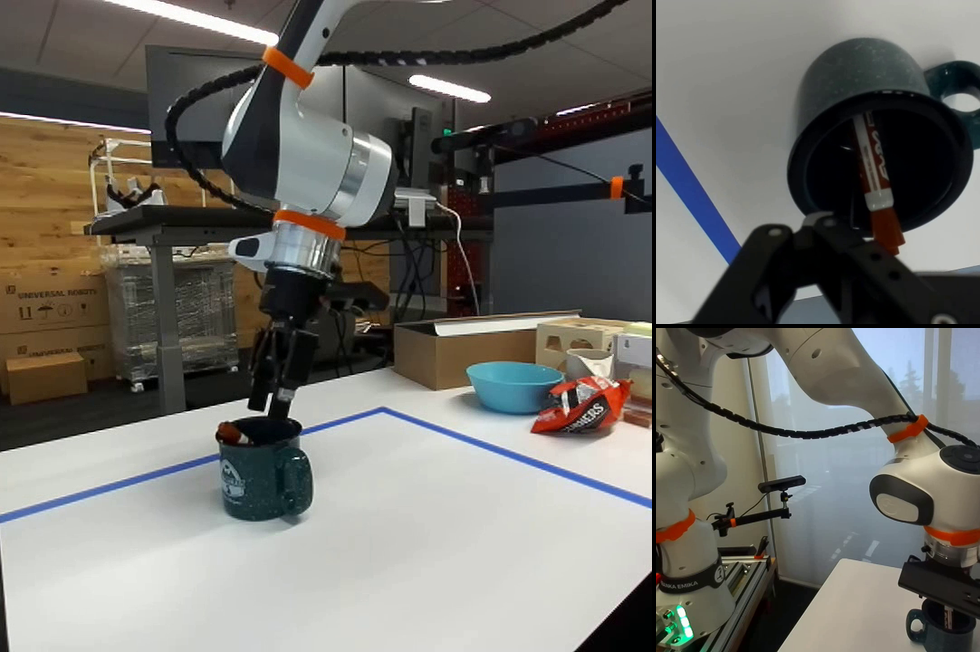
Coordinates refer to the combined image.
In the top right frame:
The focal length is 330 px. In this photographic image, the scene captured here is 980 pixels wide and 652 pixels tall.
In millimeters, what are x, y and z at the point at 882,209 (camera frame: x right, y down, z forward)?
(38, 28, 191)

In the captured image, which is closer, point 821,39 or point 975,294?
point 975,294

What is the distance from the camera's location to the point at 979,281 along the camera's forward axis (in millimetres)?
89

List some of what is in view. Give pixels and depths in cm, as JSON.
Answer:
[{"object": "dark teal mug", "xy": [862, 67], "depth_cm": 17.6}, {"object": "reddish-orange marker", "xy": [877, 180], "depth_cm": 19.1}]

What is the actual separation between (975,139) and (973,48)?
0.09m

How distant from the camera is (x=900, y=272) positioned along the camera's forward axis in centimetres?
8.6

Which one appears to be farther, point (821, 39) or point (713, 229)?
point (713, 229)

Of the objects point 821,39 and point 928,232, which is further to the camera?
point 928,232

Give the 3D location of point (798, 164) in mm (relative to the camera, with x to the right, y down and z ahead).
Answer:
(-9, 1, 167)

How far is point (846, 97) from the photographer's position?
150 mm

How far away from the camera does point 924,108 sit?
5.91 inches

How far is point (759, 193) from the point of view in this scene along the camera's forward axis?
304 mm

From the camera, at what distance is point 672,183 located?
29.6 centimetres

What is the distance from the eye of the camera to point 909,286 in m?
0.08

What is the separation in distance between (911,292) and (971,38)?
201 millimetres

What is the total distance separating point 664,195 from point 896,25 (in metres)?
0.24

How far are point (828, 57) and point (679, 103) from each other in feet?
0.37

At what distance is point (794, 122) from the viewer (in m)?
0.26
